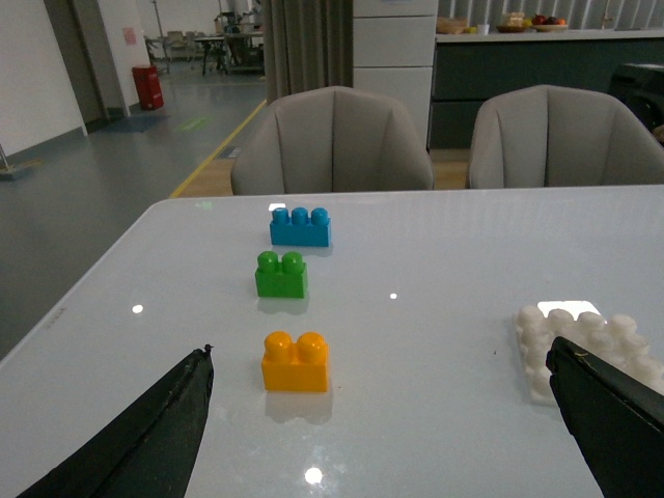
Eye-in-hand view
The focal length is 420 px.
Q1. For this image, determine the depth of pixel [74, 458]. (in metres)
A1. About 0.067 metres from the camera.

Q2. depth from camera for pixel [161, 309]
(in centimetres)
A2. The camera is 55.2 centimetres from pixel [161, 309].

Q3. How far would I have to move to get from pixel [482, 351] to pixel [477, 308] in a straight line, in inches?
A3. Approximately 3.2 inches.

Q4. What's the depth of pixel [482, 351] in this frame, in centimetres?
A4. That's 46.1 centimetres.

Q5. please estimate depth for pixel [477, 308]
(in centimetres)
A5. 53.0 centimetres from the camera.

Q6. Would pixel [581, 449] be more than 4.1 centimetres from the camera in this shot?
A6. Yes

